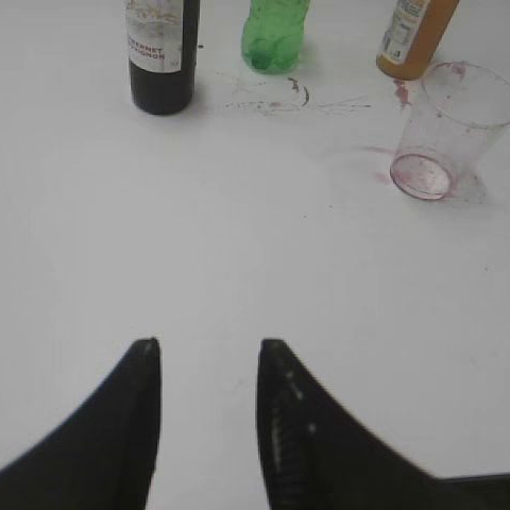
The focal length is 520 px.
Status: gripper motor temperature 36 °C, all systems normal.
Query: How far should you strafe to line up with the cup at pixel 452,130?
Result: 18.9 cm to the right, roughly.
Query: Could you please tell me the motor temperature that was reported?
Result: 36 °C.
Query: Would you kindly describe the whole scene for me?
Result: Three bottles stand along the far edge of the view on a pale surface: a dark one with a Cabernet Sauvignon label, a green one and an amber one with a label. A clear cup with reddish residue stands at the right, with dark red stains nearby. Two dark gripper fingers reach in from the bottom.
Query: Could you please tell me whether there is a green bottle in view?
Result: Yes, there is.
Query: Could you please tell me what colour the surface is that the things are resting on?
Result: White or pale grey.
